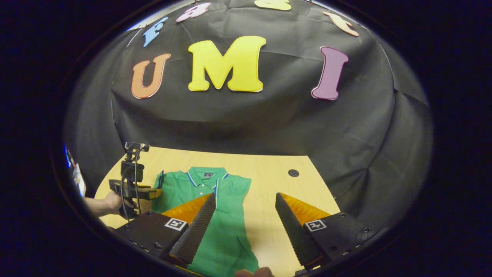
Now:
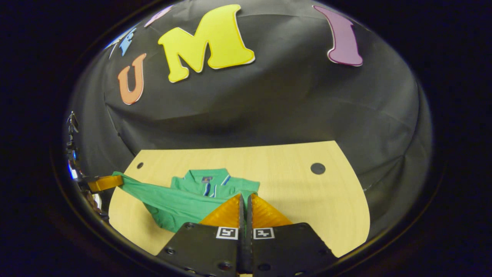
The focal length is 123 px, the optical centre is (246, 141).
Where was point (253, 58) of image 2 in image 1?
[261, 89]
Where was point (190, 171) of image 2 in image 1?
[192, 168]
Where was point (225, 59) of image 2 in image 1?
[241, 84]
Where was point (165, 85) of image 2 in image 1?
[182, 91]
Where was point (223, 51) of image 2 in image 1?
[242, 78]
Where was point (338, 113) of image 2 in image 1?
[311, 134]
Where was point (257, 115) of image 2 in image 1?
[252, 130]
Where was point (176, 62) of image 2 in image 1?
[200, 74]
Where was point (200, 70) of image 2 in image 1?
[219, 87]
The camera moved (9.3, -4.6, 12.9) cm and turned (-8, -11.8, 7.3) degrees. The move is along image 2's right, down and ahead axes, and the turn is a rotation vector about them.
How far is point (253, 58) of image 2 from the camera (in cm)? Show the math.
Same point in image 1: (261, 89)
Lens distortion: too large to triangulate
Estimated depth ≈ 27.6 cm
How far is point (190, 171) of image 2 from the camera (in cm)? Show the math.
Same point in image 1: (192, 168)
Lens distortion: too large to triangulate
Estimated depth ≈ 41.8 cm
